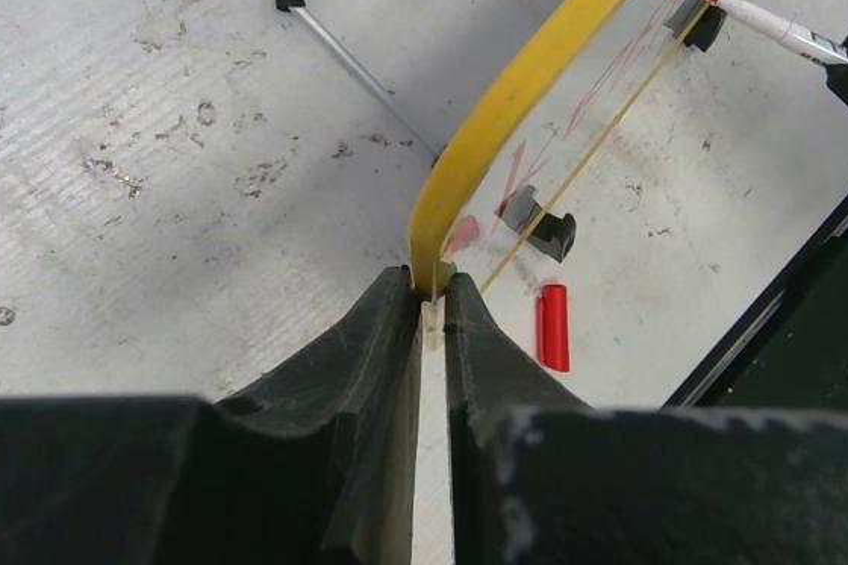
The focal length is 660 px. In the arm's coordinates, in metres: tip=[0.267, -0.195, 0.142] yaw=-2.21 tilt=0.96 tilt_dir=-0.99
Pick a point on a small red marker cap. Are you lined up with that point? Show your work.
Small red marker cap: pixel (551, 306)
Where the gripper would land if it went straight down: (298, 248)
Error right in the image ≈ 0.120 m
Error up in the image ≈ -0.031 m
Image right, in the arm's axes = (cos(yaw), sin(yaw)) = (cos(-2.21), sin(-2.21)) = (-0.597, -0.803)
Image up, in the arm's axes = (-sin(yaw), cos(yaw)) = (0.803, -0.597)
Move = error right × image right + error up × image up = 0.120 × (-0.597, -0.803) + (-0.031) × (0.803, -0.597) = (-0.097, -0.078) m
Target = tip + move = (0.267, -0.195) + (-0.097, -0.078) = (0.170, -0.273) m
Distance to move = √((-0.097)² + (-0.078)²) = 0.124 m
Lined up (within 0.02 m)? 0.124 ≥ 0.02, so no
